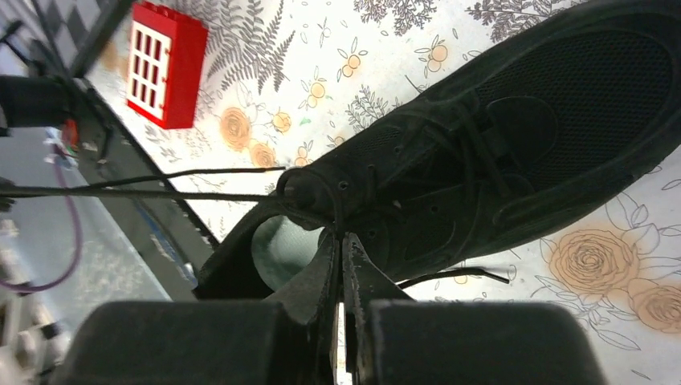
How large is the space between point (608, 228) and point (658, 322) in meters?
0.057

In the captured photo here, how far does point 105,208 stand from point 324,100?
1.263 ft

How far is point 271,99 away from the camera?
292 millimetres

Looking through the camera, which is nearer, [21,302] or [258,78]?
[258,78]

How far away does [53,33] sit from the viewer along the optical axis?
411mm

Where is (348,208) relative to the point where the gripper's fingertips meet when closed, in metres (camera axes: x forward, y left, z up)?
(0.007, -0.003, 0.013)

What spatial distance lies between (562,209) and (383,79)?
0.465ft

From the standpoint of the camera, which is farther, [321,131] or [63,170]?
[63,170]

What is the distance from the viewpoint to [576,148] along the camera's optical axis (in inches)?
5.50

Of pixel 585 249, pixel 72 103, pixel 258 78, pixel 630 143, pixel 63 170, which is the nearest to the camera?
pixel 630 143

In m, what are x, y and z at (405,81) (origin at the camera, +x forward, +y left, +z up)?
(0.232, -0.041, 0.077)

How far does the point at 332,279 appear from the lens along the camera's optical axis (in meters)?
0.092

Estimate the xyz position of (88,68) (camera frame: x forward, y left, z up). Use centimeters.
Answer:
(41.8, 31.1, 15.6)

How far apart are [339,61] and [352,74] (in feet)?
0.049

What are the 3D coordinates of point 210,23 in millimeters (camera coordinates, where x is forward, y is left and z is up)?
(309, 119, 155)

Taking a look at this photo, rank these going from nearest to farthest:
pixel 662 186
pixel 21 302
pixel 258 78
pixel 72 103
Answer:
pixel 662 186 < pixel 258 78 < pixel 72 103 < pixel 21 302

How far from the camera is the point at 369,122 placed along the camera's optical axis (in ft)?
0.826

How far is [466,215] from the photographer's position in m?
0.160

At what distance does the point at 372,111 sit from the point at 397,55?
40mm

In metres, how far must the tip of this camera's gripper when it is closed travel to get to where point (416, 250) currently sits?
0.040

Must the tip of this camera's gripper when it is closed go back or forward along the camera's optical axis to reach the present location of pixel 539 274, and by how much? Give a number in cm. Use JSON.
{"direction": "forward", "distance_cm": 6.6}

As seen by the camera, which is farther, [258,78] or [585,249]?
[258,78]

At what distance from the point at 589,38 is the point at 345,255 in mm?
124

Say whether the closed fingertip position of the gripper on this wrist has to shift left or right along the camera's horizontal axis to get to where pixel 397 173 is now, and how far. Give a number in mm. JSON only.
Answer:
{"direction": "right", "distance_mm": 25}

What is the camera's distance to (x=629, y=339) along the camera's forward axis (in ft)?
0.650

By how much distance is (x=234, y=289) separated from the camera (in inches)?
8.46

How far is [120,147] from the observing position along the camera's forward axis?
1.392 ft
